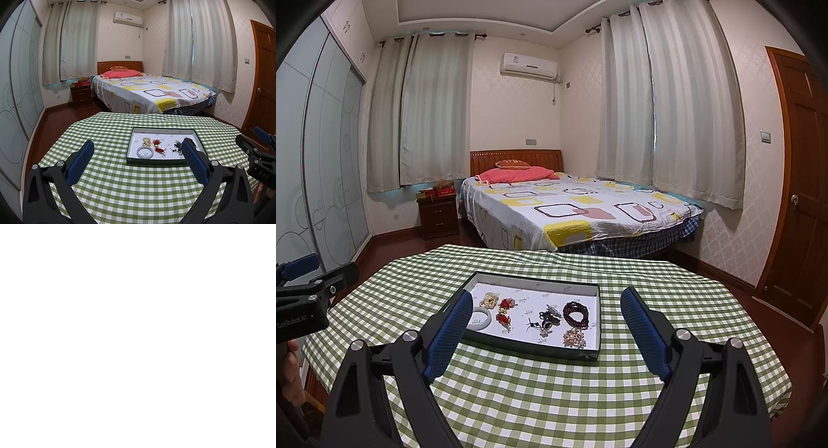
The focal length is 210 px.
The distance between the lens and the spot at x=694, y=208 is 4.4 feet.
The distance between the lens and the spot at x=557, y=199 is 4.2 feet.
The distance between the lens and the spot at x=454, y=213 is 7.3 feet.
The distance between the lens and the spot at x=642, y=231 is 3.4 feet.
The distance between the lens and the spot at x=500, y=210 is 3.9 feet.
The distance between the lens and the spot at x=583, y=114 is 7.9 feet.
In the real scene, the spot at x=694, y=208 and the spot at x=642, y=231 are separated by 2.5 feet, point to point.
